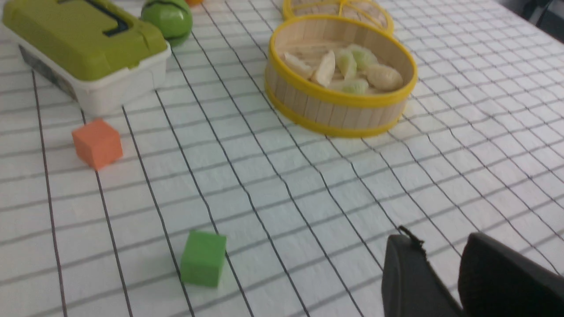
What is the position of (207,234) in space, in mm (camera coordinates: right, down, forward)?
(-71, 66, 368)

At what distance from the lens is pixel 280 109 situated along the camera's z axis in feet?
1.880

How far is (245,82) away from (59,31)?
0.254m

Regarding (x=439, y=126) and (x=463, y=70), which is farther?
(x=463, y=70)

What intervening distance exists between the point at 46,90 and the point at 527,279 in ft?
1.875

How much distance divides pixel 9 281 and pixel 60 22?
0.993 feet

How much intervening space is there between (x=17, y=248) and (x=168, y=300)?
0.491 feet

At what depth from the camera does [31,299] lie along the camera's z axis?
0.337 meters

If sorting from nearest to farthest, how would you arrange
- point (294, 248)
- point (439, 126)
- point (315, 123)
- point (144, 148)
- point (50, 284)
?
point (50, 284) → point (294, 248) → point (144, 148) → point (315, 123) → point (439, 126)

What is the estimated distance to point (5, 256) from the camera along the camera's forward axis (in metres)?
0.359

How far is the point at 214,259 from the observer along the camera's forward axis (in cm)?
35.3

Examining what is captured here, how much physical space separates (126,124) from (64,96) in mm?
93

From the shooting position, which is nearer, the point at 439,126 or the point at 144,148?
the point at 144,148

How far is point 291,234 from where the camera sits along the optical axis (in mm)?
429

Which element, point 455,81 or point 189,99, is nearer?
point 189,99

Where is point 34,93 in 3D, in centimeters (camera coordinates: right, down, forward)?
(-31.9, -8.9, 50.9)

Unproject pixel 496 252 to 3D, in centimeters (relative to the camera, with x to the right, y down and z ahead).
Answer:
(5.5, 2.3, 10.3)

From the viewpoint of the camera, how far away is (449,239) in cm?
46.4

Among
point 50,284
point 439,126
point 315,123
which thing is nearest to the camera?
point 50,284

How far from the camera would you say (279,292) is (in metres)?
0.379

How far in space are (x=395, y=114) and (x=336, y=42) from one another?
0.178 m

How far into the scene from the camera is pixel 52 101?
0.506 metres

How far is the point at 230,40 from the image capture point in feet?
2.282
